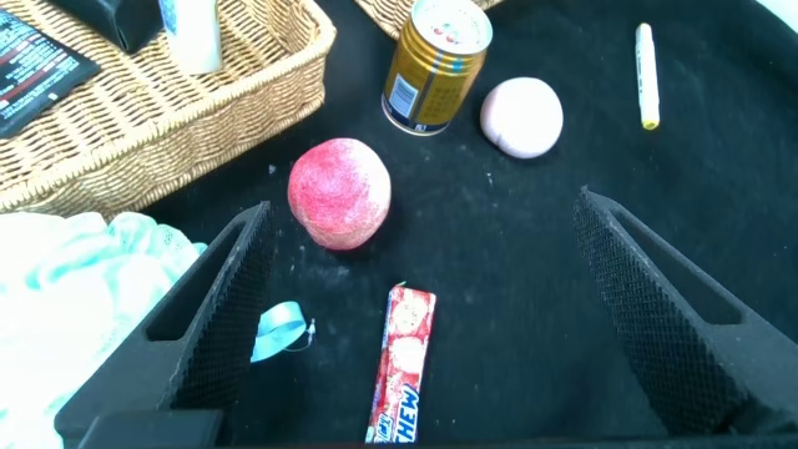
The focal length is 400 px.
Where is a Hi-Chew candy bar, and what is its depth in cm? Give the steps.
Position in the image: (412, 303)
Edges: (379, 363), (422, 370)
Size in the image = √((422 - 379)² + (370 - 363)²) = 44 px
Real size ≈ 2.7 cm
Depth = focal length × real size / size in the image = 400 × 2.7 / 44 = 24.5 cm
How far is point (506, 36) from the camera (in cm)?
42.4
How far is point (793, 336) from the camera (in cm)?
34.8
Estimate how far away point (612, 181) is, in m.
0.374
